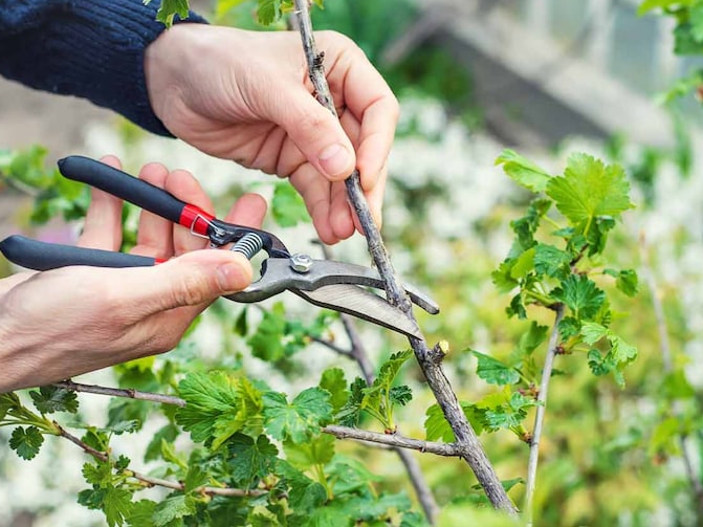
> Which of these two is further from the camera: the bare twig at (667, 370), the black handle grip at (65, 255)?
Between the bare twig at (667, 370) and the black handle grip at (65, 255), the more distant from the lens is the bare twig.
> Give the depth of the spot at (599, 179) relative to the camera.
From the lens, the spot at (599, 179) is about 655 millimeters away.
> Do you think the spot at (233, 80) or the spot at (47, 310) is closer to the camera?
In the comparison between the spot at (233, 80) and the spot at (47, 310), the closer to the camera is the spot at (47, 310).
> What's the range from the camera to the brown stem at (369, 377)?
In this image, the depth of the brown stem at (369, 377) is roughly 806 millimeters.
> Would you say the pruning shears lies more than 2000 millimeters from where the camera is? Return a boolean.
false
